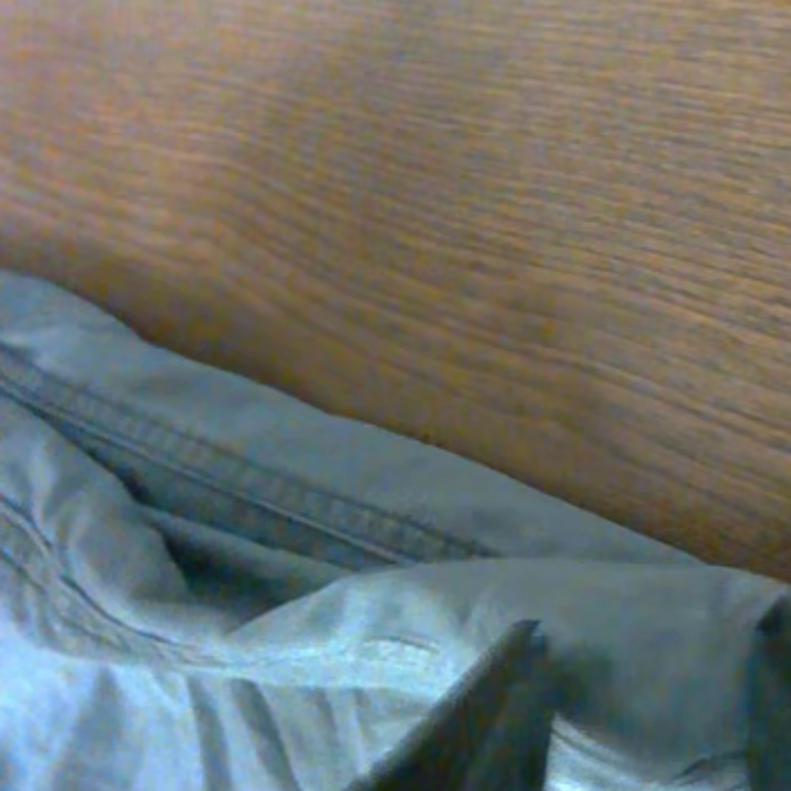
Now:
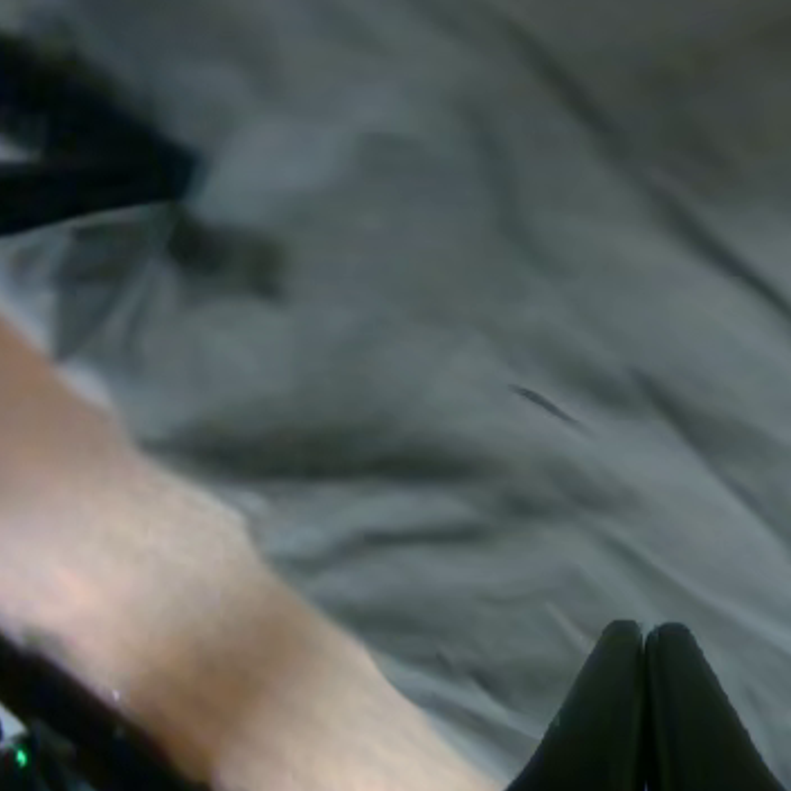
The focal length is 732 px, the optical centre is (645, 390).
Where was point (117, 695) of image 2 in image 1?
out of view
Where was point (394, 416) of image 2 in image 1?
out of view
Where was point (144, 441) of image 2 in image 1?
out of view
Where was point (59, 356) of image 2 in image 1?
out of view
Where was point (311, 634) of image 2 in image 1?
out of view
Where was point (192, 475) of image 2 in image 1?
out of view
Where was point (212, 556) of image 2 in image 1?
out of view
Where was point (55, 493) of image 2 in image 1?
out of view
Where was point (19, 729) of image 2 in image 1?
out of view
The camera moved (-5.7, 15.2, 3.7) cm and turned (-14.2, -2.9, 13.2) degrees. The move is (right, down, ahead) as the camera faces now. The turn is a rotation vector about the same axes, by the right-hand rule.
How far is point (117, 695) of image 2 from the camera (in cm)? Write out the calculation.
Same point in image 1: out of view, so can't triangulate
Depth ≈ 42.6 cm
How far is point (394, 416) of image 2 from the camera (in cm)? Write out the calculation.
Same point in image 1: out of view, so can't triangulate
Depth ≈ 25.8 cm
